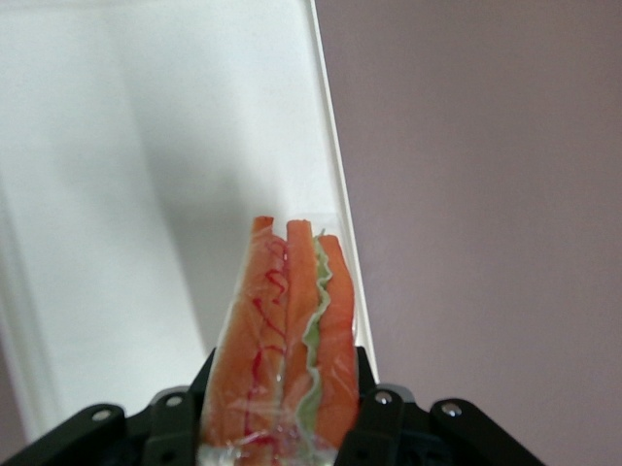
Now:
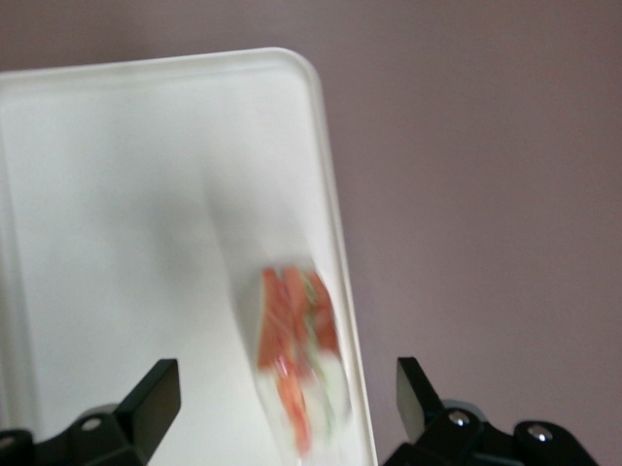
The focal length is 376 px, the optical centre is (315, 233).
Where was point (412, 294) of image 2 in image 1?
[413, 224]
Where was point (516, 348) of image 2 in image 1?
[514, 273]
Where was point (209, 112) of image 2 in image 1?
[197, 35]
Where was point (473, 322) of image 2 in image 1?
[473, 250]
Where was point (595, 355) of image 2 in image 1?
[588, 279]
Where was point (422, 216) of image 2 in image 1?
[423, 144]
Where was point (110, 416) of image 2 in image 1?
on the gripper
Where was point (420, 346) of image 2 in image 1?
[420, 274]
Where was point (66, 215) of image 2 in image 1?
[55, 150]
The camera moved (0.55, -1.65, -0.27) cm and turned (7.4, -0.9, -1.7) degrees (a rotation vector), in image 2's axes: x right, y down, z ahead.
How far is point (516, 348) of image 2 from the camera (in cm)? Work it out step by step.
In image 1: (514, 273)
Lens distortion: small
Without the rotation = (514, 273) rotated by (-7.4, 0.9, 1.7) degrees = (524, 330)
Parallax in y = 330 - 348 = -18 px
Pixels from centre = 330 - 233 = 97 px
Depth = (focal length × move down - pixels from centre × move ahead) / parallax = (376 × (-1.65) - 97 × (-0.27)) / (-18) = (-620.4 - (-26.19)) / (-18) = -594.21 / (-18) = 33.0 cm
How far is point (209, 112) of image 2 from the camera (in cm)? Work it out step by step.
In image 1: (197, 35)
Lens distortion: small
Without the rotation = (197, 35) rotated by (-7.4, 0.9, 1.7) degrees = (215, 91)
Parallax in y = 91 - 112 = -21 px
Pixels from centre = 91 - 233 = -142 px
Depth = (focal length × move down - pixels from centre × move ahead) / parallax = (376 × (-1.65) - (-142) × (-0.27)) / (-21) = (-620.4 - 38.34) / (-21) = -658.74 / (-21) = 31.4 cm
